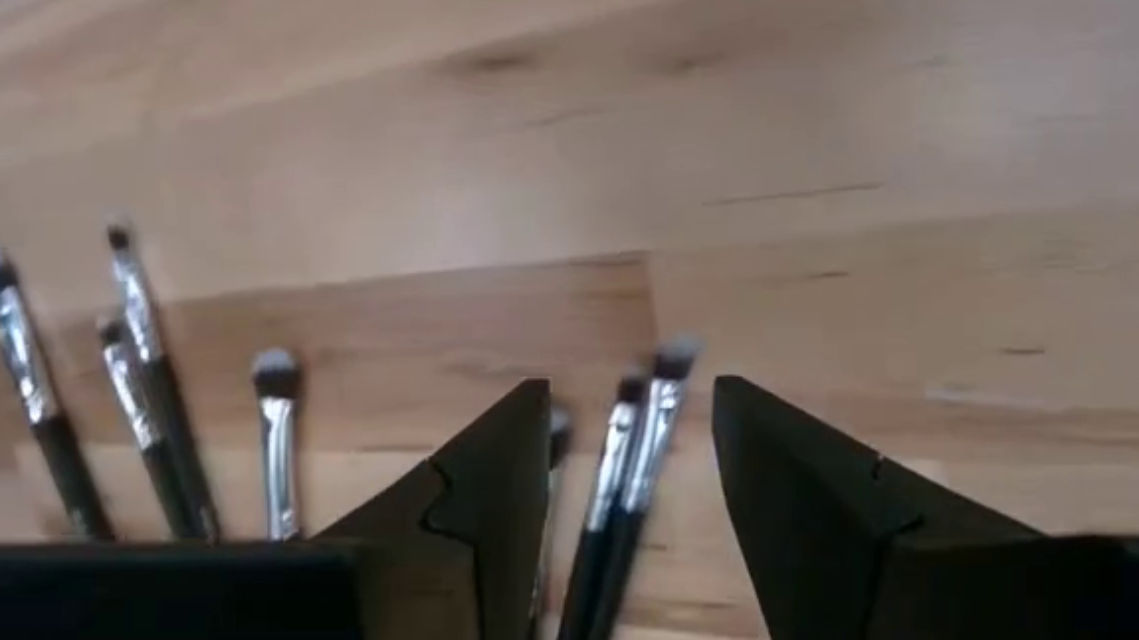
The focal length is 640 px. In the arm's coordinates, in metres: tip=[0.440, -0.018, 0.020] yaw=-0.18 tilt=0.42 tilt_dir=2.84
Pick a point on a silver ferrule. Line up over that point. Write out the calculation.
Silver ferrule: pixel (6, 312)
Where the gripper would land: (678, 352)
Offset right in the picture ≈ -0.207 m
Offset up in the picture ≈ -0.016 m, after correcting for the viewing angle (in raw pixels, the point is above the landing spot)
Picture right, in the arm's axes = (cos(yaw), sin(yaw)) = (cos(-0.18), sin(-0.18)) = (0.984, -0.179)
Picture up, in the arm's axes = (-sin(yaw), cos(yaw)) = (0.179, 0.984)
Move = offset right · picture right + offset up · picture up = -0.207 · (0.984, -0.179) + (-0.016) · (0.179, 0.984) = (-0.207, 0.021) m
New position = tip + move = (0.440, -0.018) + (-0.207, 0.021) = (0.233, 0.003) m
Distance to move = √((-0.207)² + 0.021²) = 0.208 m
Lined up to begin with (within 0.02 m)? 0.208 ≥ 0.02, so no
